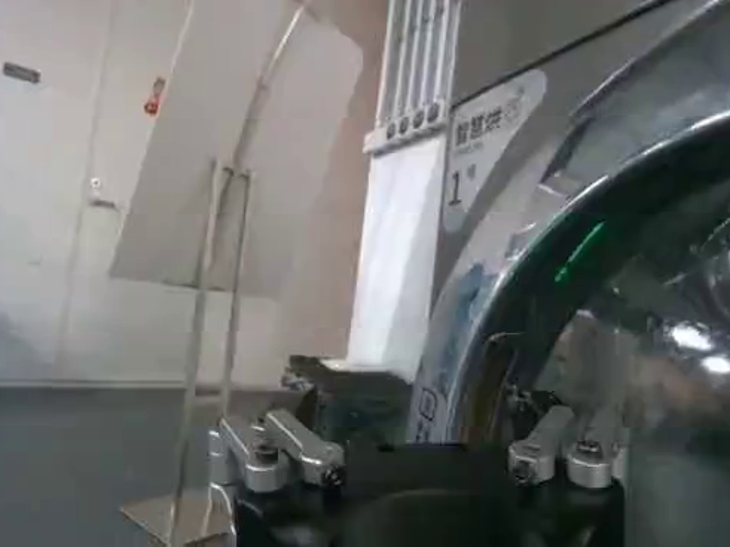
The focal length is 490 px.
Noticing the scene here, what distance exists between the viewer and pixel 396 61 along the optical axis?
2058 mm

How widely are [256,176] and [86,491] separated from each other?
111.5cm

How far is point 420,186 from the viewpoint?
185.6cm

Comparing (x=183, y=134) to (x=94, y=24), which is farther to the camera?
(x=94, y=24)

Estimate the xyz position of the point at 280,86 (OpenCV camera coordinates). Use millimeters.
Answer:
(-255, -565, 1489)

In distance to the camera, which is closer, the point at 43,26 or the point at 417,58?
the point at 417,58

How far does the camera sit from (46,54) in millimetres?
2883

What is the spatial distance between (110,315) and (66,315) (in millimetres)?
233

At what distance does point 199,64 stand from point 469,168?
1111mm

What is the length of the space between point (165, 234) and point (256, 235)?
29.1 centimetres

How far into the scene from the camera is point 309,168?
1661 millimetres

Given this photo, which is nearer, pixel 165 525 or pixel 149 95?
pixel 165 525

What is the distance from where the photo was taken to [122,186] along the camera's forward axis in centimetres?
307.3

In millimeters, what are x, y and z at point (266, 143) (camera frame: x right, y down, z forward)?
(-300, -399, 1512)

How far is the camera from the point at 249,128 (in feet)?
4.788

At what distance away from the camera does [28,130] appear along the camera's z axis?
9.313 feet

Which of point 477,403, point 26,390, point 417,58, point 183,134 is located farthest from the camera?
point 26,390

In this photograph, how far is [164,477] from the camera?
1707 millimetres

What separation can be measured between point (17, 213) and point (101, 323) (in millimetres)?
765

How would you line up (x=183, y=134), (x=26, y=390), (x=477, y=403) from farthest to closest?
(x=26, y=390) > (x=183, y=134) > (x=477, y=403)

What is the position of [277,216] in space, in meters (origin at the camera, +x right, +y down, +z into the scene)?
(-0.287, -0.188, 1.619)

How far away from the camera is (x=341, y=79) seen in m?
1.644

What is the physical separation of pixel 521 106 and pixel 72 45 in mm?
3396
